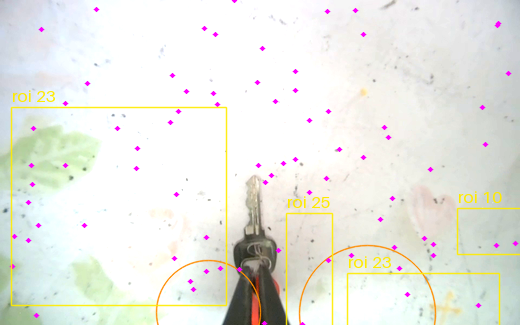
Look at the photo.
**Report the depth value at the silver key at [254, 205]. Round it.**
~10cm.

